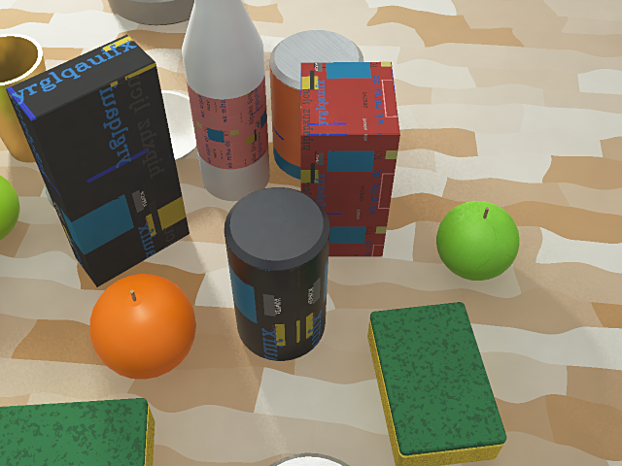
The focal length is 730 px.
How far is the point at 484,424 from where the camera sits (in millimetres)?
469

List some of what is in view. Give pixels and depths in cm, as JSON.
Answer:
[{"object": "sponge", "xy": [433, 386], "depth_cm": 48.4}, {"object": "box", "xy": [105, 155], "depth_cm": 48.4}]

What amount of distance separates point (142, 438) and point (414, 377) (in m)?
0.181

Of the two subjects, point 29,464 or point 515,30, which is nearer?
point 29,464

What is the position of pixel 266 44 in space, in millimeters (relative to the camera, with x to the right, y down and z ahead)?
(-46, -195, 756)

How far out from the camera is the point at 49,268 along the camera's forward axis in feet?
1.899

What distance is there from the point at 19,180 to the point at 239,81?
0.244m

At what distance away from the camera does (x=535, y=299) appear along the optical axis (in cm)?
56.6

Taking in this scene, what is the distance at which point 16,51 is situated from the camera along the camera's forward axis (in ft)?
2.026

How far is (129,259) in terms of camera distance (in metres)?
0.571

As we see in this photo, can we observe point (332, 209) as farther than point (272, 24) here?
No

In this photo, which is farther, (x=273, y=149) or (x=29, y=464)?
(x=273, y=149)

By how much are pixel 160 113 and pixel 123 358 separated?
166mm

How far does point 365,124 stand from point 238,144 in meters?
0.126

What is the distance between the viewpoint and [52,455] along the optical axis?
1.470ft

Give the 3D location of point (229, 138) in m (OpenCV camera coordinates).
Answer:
(-0.063, -0.073, 0.565)

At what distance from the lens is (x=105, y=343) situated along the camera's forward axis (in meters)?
0.477

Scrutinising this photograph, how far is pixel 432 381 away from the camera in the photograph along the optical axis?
487 mm
